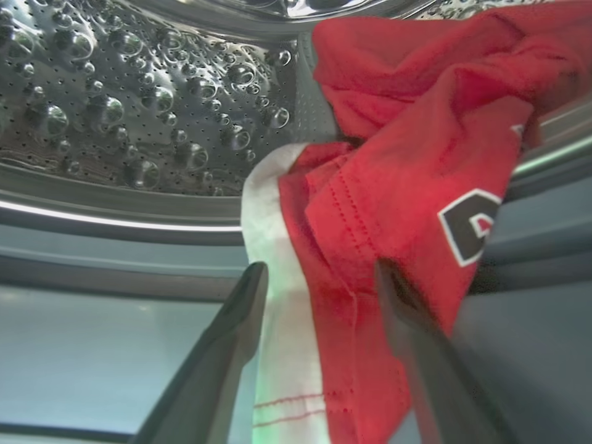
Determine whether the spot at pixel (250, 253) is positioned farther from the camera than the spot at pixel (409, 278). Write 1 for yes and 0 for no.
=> 1
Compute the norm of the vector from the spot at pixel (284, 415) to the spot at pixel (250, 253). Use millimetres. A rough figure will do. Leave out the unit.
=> 56
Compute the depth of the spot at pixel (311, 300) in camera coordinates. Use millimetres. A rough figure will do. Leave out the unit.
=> 101
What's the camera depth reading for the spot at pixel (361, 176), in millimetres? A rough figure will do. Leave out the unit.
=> 102
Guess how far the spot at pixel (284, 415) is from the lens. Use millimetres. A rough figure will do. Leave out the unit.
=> 87
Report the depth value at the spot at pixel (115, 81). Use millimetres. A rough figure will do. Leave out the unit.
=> 255
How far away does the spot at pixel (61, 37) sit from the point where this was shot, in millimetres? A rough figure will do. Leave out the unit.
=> 246
